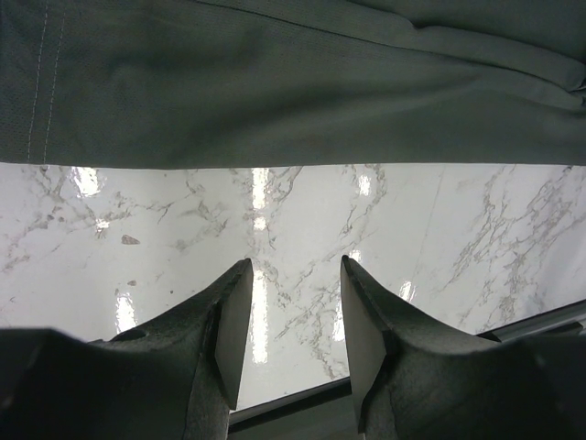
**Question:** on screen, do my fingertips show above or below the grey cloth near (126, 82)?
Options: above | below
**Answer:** below

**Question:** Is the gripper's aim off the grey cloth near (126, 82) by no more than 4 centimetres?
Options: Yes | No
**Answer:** No

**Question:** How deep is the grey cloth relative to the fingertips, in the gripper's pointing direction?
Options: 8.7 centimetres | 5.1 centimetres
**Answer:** 8.7 centimetres

